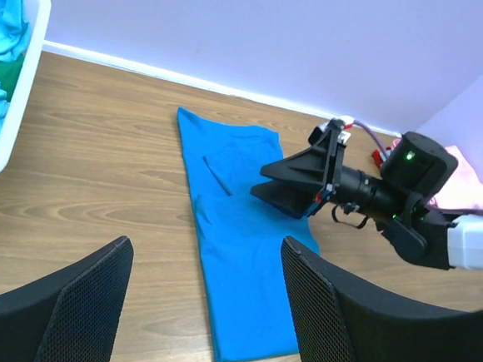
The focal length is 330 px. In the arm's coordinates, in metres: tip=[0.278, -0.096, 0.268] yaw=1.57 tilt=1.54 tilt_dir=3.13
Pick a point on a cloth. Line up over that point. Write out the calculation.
Cloth: at (241, 230)
Spot straight below the gripper: (117, 361)
Gap right in the image ~ 0.143 m
Gap up in the image ~ 0.186 m
Image right, in the arm's axes = (cos(yaw), sin(yaw)) = (cos(1.57), sin(1.57)) = (0.001, 1.000)
Image up, in the arm's axes = (-sin(yaw), cos(yaw)) = (-1.000, 0.001)
Move = gap right * image right + gap up * image up = 0.143 * (0.001, 1.000) + 0.186 * (-1.000, 0.001) = (-0.186, 0.143) m
Goal = tip + move = (0.278, -0.096) + (-0.186, 0.143) = (0.092, 0.047) m
Distance to move = sqrt((-0.186)**2 + 0.143**2) = 0.235 m
Lined up already (within 0.02 m)? 0.235 >= 0.02, so no
